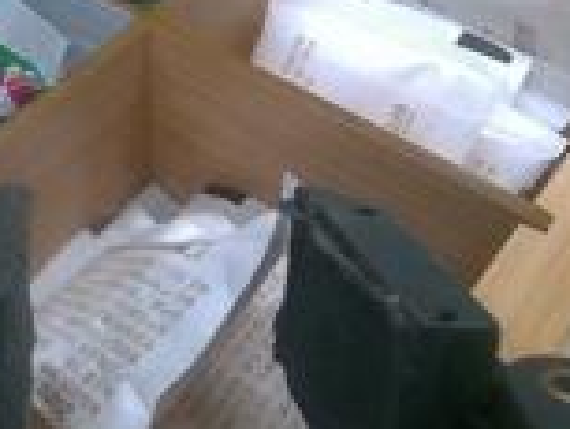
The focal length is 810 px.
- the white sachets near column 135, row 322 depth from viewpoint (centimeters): 11.3
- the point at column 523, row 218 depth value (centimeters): 12.2
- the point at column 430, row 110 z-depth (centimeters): 16.3
